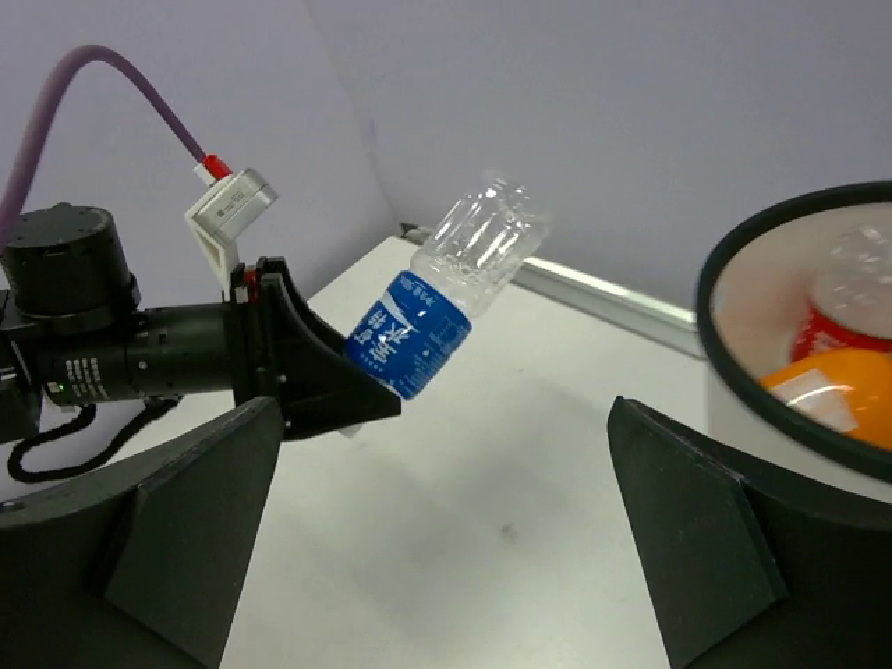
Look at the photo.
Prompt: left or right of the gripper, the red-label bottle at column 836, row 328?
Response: right

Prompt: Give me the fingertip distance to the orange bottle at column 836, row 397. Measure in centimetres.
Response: 24

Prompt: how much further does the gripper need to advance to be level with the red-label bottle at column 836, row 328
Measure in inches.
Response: 5

